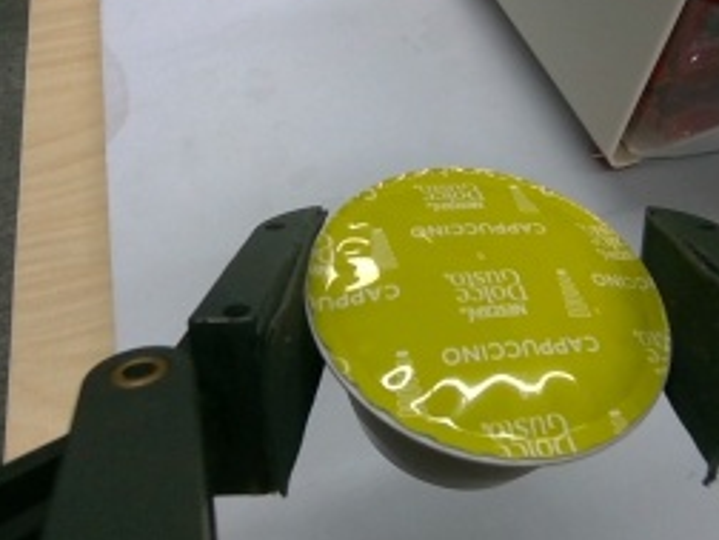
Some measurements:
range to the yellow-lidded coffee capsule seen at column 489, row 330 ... 83 millimetres
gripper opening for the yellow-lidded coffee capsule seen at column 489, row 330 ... 50 millimetres
